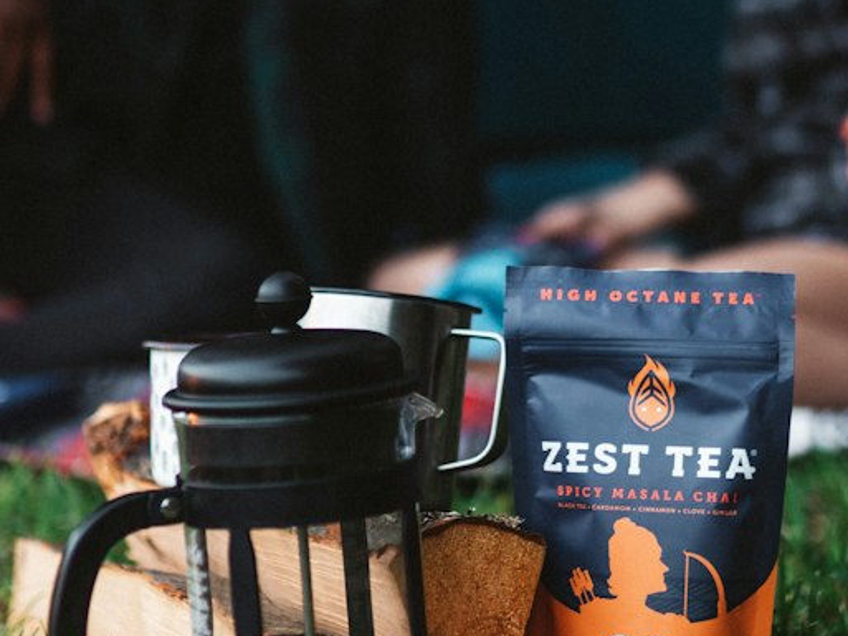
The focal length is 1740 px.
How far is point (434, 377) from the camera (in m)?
1.239
